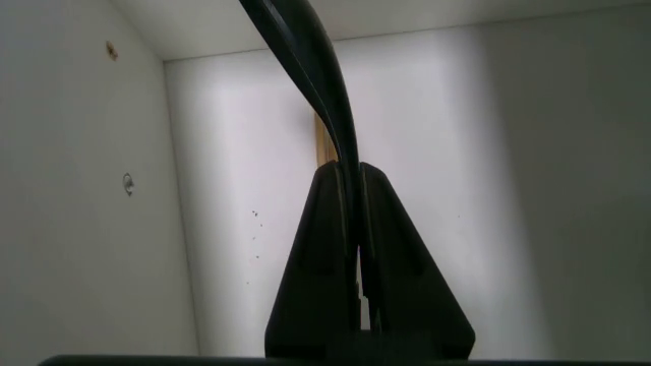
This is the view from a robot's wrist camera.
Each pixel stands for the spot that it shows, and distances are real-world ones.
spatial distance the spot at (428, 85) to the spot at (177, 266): 19.7 cm
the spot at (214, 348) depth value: 19.7 cm
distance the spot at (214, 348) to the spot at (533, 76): 26.8 cm
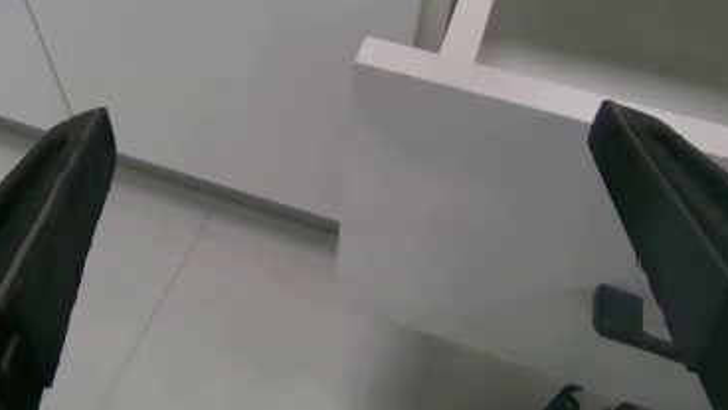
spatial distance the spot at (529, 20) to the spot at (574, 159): 30.8 cm
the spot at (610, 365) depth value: 33.7 cm
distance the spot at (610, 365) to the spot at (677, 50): 27.6 cm
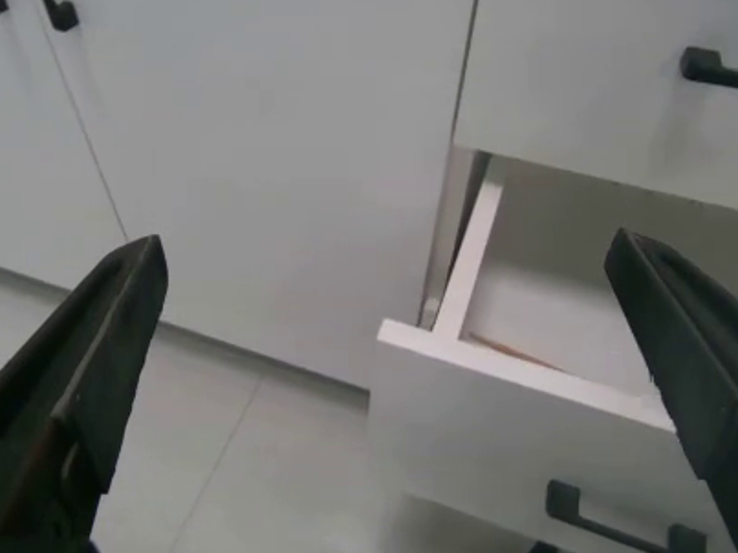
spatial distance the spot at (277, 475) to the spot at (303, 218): 34.1 cm
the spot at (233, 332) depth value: 69.9 cm
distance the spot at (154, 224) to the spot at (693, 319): 56.5 cm
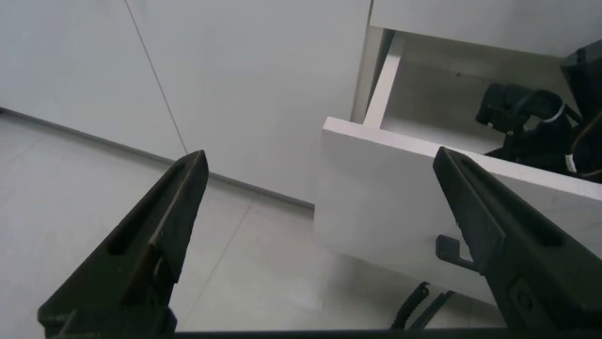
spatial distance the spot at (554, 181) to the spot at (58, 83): 79.7 cm
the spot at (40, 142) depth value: 82.0 cm
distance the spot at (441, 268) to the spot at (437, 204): 10.8 cm
